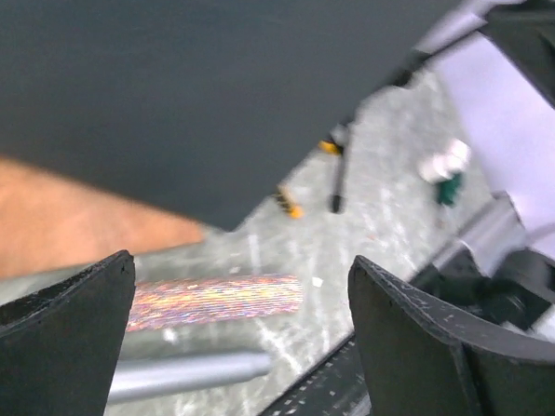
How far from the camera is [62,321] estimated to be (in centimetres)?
9.0

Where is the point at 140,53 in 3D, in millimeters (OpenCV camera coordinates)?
(-79, -89, 228)

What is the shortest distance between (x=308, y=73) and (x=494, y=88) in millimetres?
569

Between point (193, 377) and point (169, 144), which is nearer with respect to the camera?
point (169, 144)

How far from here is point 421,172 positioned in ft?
2.005

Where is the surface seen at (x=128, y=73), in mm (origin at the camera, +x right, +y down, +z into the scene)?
(-90, -80, 237)

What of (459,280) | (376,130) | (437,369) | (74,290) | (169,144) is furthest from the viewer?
(376,130)

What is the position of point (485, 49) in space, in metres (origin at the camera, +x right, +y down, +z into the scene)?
(0.338, -0.258, 0.671)

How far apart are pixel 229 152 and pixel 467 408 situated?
24.8 cm

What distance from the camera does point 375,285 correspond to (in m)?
0.116

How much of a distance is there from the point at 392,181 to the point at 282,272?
9.13 inches

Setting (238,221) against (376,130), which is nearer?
(238,221)

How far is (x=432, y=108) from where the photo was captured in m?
0.667

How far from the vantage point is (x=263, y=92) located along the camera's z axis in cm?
25.6

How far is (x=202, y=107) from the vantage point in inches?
10.27

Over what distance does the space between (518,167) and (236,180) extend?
598mm

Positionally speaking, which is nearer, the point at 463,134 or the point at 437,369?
the point at 437,369

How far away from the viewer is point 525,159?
0.696 metres

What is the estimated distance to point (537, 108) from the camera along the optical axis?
2.148ft

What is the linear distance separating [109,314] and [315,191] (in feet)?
1.254

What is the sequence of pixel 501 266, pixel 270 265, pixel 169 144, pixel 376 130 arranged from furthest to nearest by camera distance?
pixel 376 130, pixel 501 266, pixel 270 265, pixel 169 144

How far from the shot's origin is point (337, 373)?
0.448 m

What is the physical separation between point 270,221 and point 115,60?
0.248 meters
